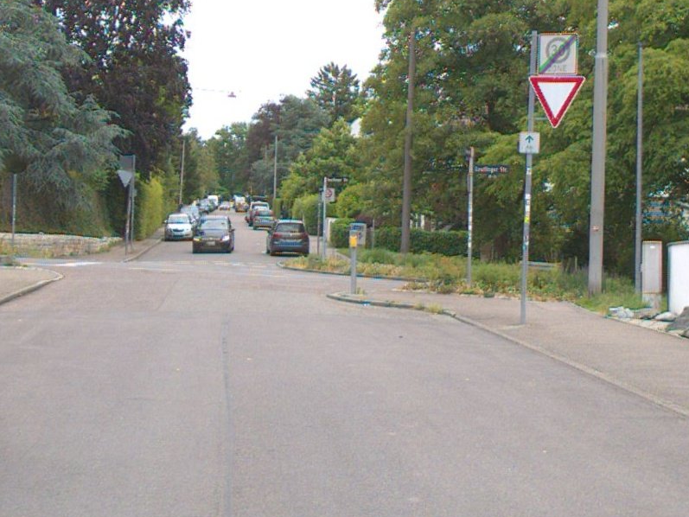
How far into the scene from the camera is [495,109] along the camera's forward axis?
2169 inches

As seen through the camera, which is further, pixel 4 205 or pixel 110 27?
pixel 110 27

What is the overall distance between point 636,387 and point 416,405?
272 centimetres

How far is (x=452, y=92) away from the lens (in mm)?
56314

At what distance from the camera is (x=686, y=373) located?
14.2 meters

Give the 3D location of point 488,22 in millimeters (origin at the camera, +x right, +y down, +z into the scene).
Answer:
(5675, -8921, 54941)

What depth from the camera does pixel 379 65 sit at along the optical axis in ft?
203

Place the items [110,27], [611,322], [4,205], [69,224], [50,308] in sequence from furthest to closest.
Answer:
[110,27], [69,224], [4,205], [50,308], [611,322]

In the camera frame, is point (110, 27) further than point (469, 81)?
Yes

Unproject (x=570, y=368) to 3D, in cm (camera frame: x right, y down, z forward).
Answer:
(241, 112, 1492)

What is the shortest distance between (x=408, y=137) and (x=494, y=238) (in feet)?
17.2

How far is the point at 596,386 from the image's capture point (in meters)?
13.2

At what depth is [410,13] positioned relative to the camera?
193 feet

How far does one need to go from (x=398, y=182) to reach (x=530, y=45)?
7959 millimetres

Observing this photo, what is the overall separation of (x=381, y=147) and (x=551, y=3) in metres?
9.44

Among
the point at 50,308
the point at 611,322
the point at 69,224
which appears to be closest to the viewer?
the point at 611,322

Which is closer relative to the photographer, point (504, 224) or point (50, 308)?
point (50, 308)

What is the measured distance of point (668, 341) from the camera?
18.0m

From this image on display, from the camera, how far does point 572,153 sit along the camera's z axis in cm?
4423

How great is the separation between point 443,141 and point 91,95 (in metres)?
22.4

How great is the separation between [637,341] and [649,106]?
25.8 metres

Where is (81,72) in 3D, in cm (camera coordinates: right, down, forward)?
(-1317, -889, 6983)

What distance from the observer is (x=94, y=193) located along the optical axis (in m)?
70.8
